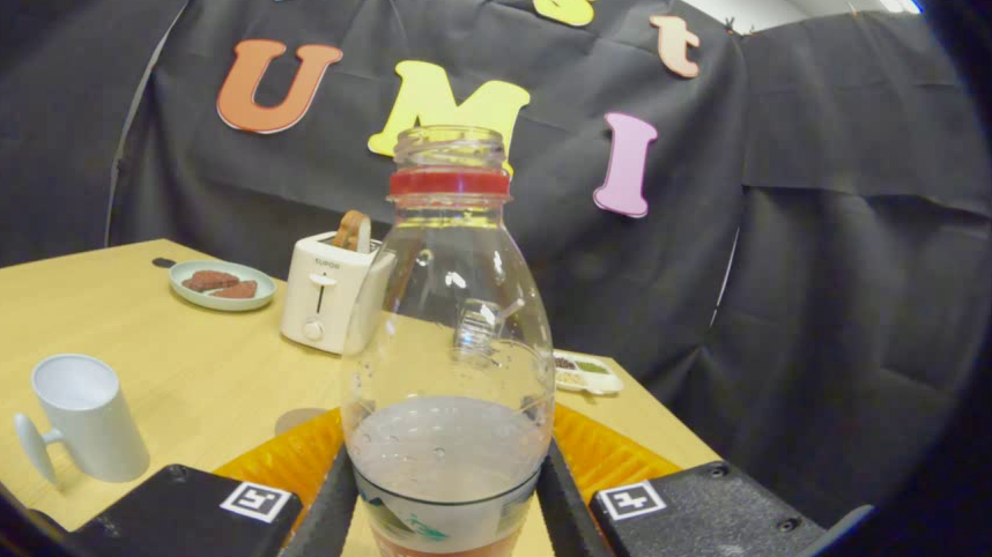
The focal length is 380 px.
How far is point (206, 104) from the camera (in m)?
0.797
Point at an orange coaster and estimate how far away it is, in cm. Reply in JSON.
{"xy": [291, 459], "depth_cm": 9.1}
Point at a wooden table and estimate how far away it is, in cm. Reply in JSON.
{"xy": [182, 368], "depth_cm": 34.8}
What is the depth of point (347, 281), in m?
0.492
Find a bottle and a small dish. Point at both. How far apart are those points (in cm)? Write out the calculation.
Bottle: at (448, 368), depth ≈ 8.7 cm
Small dish: at (590, 372), depth ≈ 62.3 cm
Gap in the image plane ≈ 33.7 cm
Depth gap = 62.3 - 8.7 = 53.6 cm
Distance = √(gap in the image plane² + depth gap²) = √(33.7² + 53.6²) = 63.3 cm
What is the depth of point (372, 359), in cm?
9.2
